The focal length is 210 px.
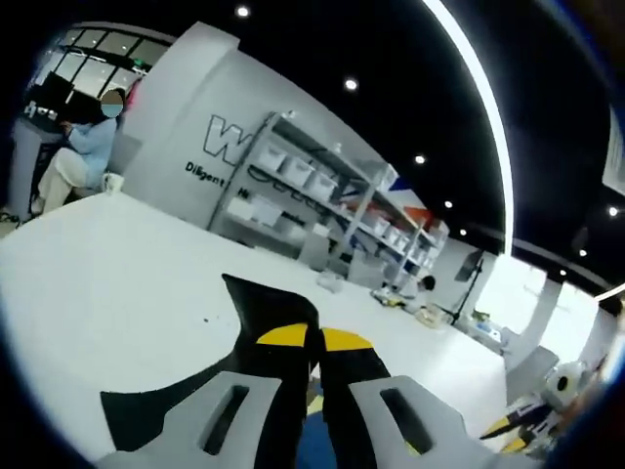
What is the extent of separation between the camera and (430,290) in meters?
2.442

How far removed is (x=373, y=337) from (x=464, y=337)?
1187 millimetres

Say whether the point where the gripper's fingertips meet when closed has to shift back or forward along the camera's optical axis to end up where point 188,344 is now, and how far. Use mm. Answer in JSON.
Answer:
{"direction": "forward", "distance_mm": 109}

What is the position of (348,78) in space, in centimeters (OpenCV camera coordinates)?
(44.4, -216.2, 228.4)

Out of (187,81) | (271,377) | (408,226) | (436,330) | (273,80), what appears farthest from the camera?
(408,226)

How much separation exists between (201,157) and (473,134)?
351.0 centimetres

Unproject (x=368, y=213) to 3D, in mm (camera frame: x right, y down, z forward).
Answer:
(803, -306, 3111)

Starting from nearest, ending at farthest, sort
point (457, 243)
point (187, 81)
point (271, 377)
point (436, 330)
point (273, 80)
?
point (271, 377)
point (436, 330)
point (187, 81)
point (273, 80)
point (457, 243)

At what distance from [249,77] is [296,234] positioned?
2.078 meters

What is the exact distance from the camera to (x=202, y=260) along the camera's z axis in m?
0.533

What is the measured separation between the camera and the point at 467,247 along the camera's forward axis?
4567 mm

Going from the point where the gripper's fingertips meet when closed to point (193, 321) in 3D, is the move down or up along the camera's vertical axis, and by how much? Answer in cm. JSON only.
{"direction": "down", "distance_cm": 10.1}

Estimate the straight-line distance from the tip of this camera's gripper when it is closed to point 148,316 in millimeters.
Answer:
289

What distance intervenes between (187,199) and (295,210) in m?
1.426

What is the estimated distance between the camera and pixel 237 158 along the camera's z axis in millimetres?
2251

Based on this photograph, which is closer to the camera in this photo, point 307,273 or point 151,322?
point 151,322

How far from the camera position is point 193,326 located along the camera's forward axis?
276 mm

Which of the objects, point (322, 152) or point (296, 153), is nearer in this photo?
point (322, 152)

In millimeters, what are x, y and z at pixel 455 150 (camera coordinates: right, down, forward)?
(2200, -1303, 2545)

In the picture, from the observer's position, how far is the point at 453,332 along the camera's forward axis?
1.175 metres

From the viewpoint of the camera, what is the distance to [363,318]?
76.2 cm

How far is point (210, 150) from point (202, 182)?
379 mm

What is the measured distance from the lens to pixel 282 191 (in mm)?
2645

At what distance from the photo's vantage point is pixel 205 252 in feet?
1.952

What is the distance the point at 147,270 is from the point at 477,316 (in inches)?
166.40

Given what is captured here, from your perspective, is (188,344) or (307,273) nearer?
(188,344)

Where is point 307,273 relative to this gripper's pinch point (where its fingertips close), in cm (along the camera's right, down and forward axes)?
(-4.5, 15.1, 91.6)
